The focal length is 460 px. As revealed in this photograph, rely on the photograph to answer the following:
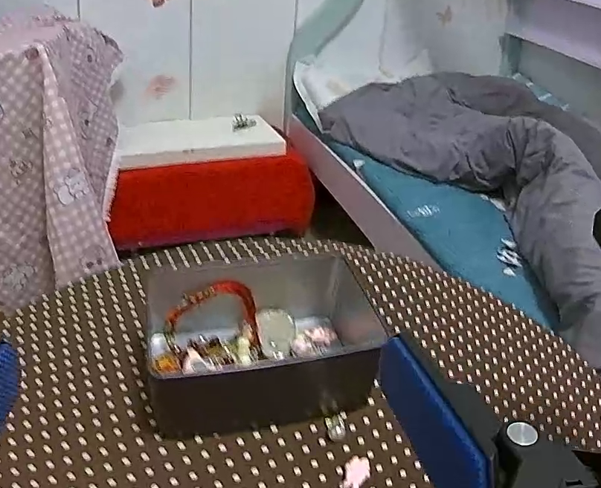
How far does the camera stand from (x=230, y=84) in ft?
5.350

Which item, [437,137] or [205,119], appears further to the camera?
[205,119]

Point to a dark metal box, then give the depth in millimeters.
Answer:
(261,392), 257 millimeters

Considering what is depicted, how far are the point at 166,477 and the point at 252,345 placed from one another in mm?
121

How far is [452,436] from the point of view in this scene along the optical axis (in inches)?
3.22

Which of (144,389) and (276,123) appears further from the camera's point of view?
(276,123)

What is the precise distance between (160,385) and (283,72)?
5.313 feet

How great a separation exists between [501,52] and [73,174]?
2017 millimetres

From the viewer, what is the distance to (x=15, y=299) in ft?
3.054

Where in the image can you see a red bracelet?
(212,299)

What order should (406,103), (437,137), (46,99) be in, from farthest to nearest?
1. (406,103)
2. (437,137)
3. (46,99)

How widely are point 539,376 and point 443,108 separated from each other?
1.253 m

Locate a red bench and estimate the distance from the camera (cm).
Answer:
(208, 197), 145.7 cm

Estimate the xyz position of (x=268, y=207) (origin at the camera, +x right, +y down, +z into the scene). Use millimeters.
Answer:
(-107, -124, 1564)

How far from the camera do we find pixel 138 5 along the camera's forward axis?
1.344 m

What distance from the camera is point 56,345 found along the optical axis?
0.308 metres

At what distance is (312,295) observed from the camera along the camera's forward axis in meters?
0.349

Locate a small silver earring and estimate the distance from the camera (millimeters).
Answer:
(335,428), 279 millimeters

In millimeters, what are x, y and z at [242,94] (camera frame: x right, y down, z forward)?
(-206, -565, 1668)

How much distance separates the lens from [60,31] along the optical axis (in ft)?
2.911

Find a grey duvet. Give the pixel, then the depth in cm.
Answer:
[569, 200], 85.1 cm

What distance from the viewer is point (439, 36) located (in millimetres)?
1811

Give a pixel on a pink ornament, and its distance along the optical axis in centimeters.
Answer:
(350, 481), 24.8 centimeters
